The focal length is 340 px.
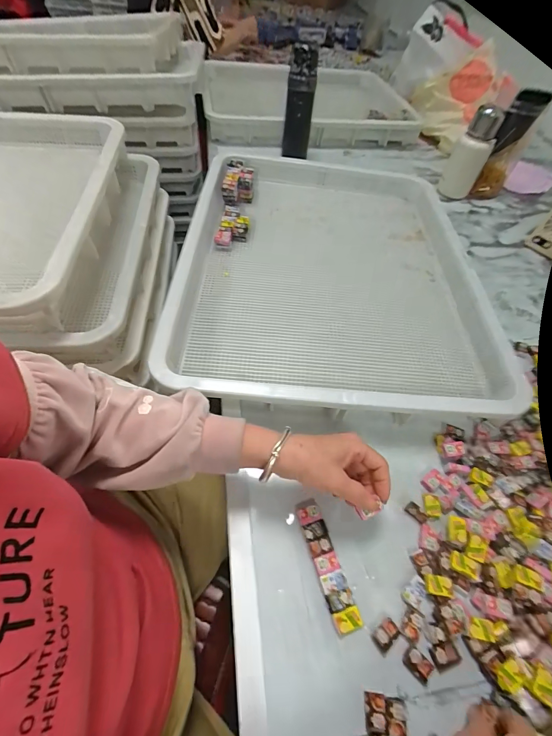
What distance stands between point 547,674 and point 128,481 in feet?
1.35

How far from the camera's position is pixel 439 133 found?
1.03m

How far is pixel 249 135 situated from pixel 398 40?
1884 mm

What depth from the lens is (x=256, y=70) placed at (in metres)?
1.15

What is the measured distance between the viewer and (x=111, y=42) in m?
0.72

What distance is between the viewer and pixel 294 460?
1.056ft

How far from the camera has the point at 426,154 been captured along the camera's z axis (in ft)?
3.35

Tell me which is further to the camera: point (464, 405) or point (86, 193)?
point (86, 193)

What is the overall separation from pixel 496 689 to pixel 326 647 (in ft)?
0.52

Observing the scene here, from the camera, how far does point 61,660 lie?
0.18 metres

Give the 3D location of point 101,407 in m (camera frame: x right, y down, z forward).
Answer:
(-0.155, 0.035, 0.302)

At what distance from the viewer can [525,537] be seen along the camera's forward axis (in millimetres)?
373

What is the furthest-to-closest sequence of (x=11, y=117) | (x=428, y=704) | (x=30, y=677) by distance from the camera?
(x=11, y=117), (x=428, y=704), (x=30, y=677)

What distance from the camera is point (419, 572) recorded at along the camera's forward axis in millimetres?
357

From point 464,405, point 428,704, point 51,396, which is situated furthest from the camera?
point 464,405

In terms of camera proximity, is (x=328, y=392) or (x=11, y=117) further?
(x=11, y=117)

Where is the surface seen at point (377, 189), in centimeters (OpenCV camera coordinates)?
(23.8, -42.0, 79.9)

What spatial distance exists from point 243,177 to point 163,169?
325 millimetres

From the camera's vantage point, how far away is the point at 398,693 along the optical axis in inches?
11.93

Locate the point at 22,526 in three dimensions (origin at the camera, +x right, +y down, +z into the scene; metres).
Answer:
(-0.142, 0.089, 0.191)

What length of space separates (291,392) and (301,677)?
0.27 m

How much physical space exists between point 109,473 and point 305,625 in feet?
0.78

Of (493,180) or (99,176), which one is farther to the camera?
(493,180)
